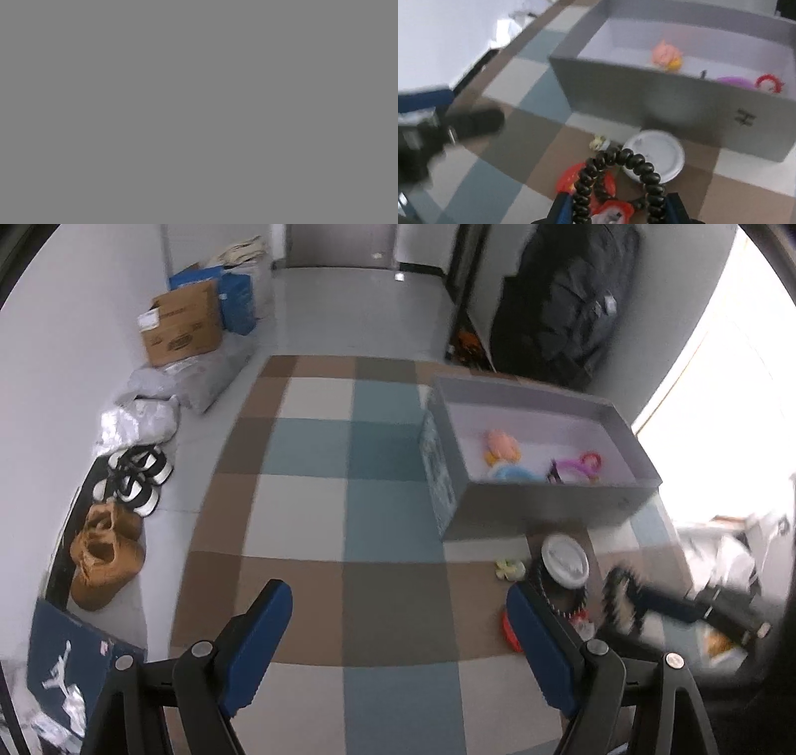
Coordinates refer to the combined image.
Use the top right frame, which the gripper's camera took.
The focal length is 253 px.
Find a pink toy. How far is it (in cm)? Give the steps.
Location: (666, 56)
Edges: (652, 49), (681, 65)
Size in the image = sqrt((681 - 652)^2 + (65 - 49)^2) = 33 px
True size ≈ 3.0 cm
Distance = focal length * true size / size in the image = 253 * 3.0 / 33 = 23.0 cm
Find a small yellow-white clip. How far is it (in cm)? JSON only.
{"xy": [598, 142], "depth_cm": 18.8}
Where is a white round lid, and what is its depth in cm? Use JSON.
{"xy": [660, 156], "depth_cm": 16.7}
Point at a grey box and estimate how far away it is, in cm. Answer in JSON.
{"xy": [678, 103], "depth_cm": 15.6}
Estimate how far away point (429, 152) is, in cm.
8.3
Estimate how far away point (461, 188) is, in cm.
19.2
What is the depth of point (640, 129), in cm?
19.8
